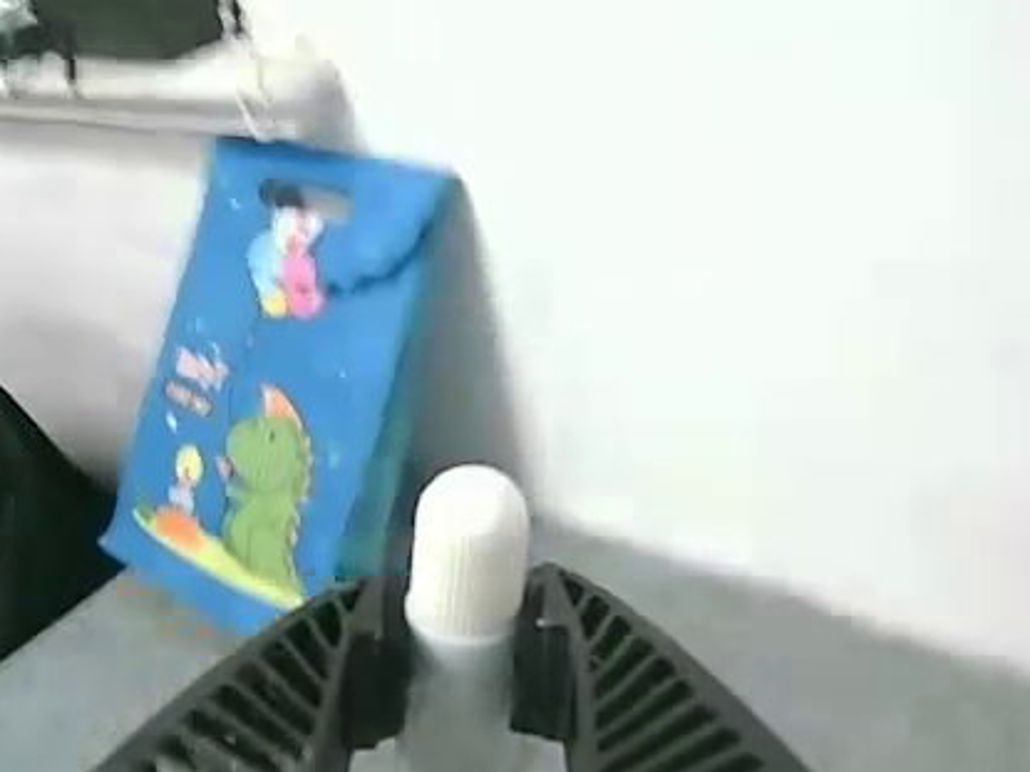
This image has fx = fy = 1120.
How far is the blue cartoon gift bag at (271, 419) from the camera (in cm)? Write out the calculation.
Physical size ~ 26.9 cm
Endpoints: (226, 625), (331, 155)
Apparent size = sqrt((331 - 226)**2 + (625 - 155)**2) = 482 px
Distance = focal length * physical size / apparent size = 1120 * 26.9 / 482 = 62.5 cm
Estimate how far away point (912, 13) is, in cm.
40.9
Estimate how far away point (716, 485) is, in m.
0.581
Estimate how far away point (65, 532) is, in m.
0.820
